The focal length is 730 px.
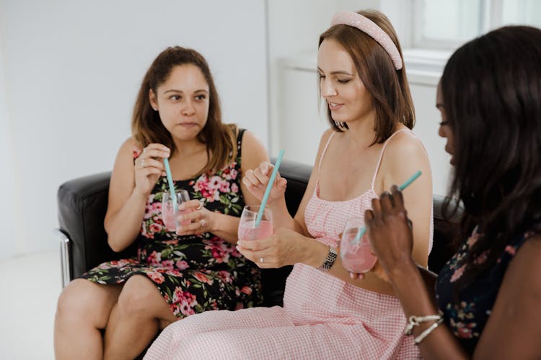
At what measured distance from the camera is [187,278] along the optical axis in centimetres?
221

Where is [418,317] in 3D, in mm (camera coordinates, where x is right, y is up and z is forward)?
(274, -255, 1364)

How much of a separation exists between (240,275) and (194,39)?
7.02 ft

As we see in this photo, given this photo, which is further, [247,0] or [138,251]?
[247,0]

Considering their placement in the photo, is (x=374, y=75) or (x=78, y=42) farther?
(x=78, y=42)

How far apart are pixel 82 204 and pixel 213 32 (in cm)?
201

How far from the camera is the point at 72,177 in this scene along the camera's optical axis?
3994 mm

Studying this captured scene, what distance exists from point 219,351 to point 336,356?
277mm

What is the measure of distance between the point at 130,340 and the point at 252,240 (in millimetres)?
608

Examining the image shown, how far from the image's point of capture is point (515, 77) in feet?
4.11

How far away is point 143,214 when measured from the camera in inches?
91.9

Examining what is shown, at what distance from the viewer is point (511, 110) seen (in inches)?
49.2

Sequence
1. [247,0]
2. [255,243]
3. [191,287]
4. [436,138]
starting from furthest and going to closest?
[247,0] → [436,138] → [191,287] → [255,243]

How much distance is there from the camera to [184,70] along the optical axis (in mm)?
2373

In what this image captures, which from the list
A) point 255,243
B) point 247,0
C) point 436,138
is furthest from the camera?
point 247,0

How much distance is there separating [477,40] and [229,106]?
10.1ft

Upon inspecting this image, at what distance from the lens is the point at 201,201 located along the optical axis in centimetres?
231

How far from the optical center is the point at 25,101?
12.4ft

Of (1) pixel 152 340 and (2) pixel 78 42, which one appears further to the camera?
(2) pixel 78 42

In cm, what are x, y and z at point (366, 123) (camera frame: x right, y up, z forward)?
(26, 15, 196)

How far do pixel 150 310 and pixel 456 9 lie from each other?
2669 millimetres

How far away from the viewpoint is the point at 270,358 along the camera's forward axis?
1.73m

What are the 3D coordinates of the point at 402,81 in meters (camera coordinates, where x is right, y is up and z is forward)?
(0.35, 0.26, 1.95)
